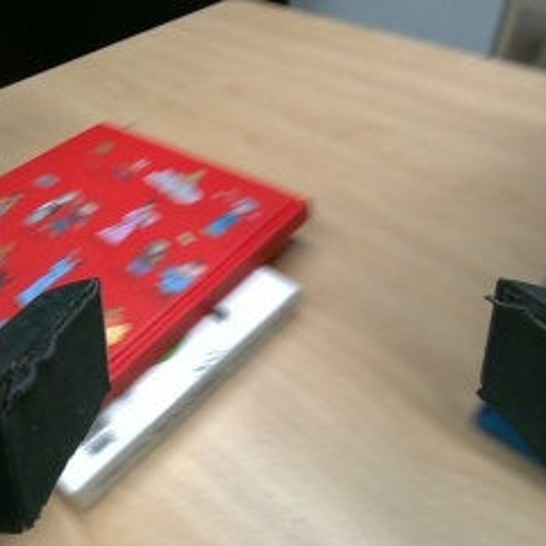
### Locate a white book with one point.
[194, 365]

